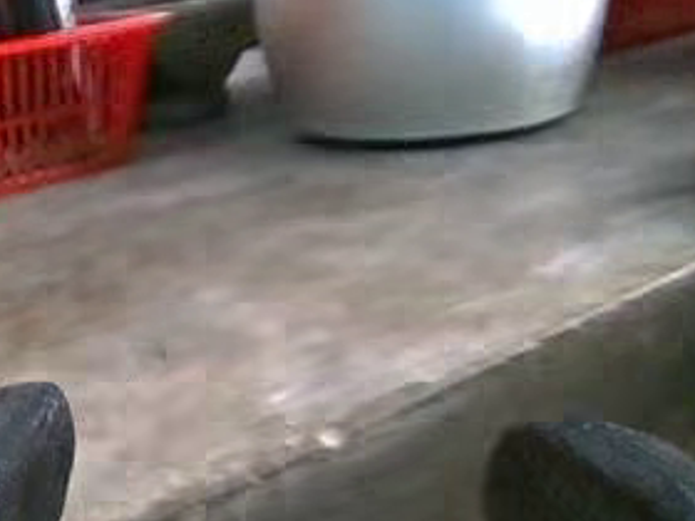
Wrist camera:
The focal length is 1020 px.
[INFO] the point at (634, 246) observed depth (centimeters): 40.7
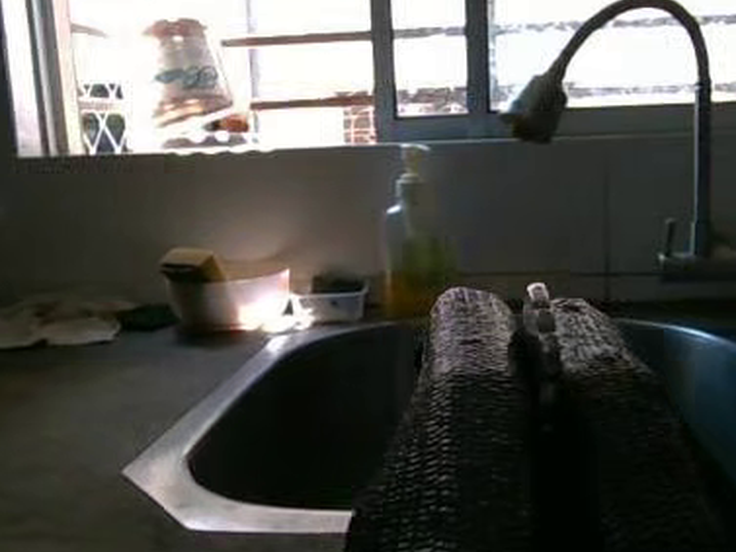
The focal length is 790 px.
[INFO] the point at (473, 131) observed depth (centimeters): 96.2
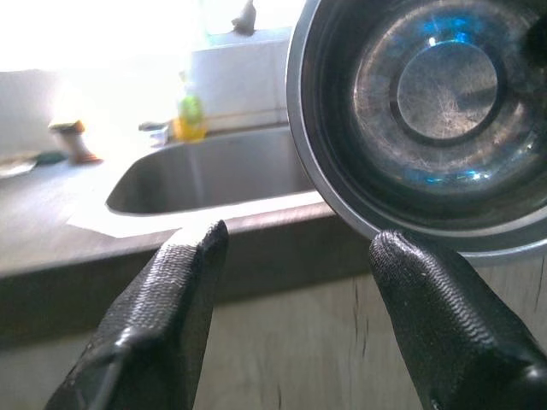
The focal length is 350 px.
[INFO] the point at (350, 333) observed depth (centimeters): 45.9
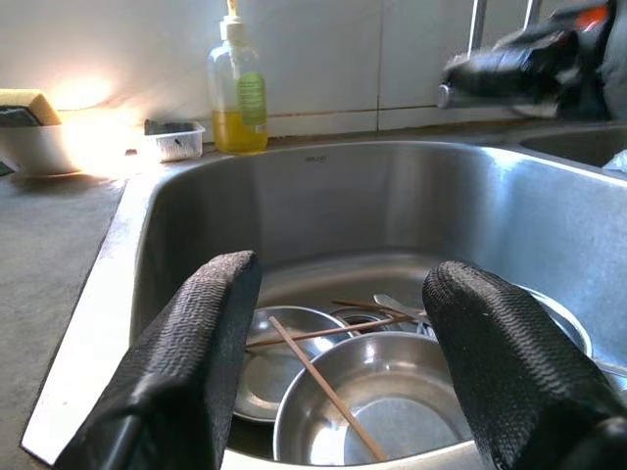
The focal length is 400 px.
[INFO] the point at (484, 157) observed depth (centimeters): 52.9
